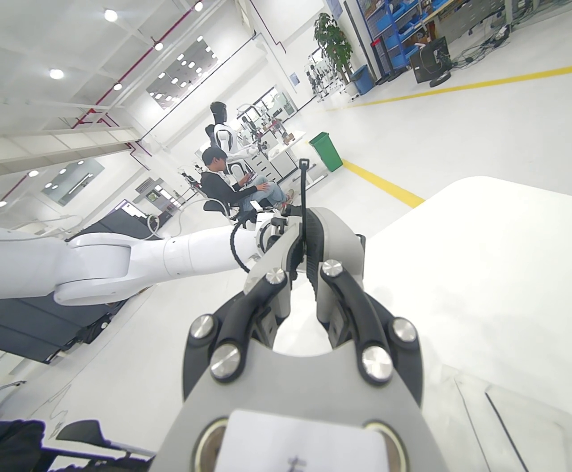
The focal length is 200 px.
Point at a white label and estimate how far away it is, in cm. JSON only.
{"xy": [259, 441], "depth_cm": 4.3}
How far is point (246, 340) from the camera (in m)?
0.064
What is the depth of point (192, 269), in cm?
38.0
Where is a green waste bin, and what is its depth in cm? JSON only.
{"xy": [320, 143], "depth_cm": 247.0}
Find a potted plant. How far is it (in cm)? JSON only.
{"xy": [332, 41], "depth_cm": 414.4}
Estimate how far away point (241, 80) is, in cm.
554.8
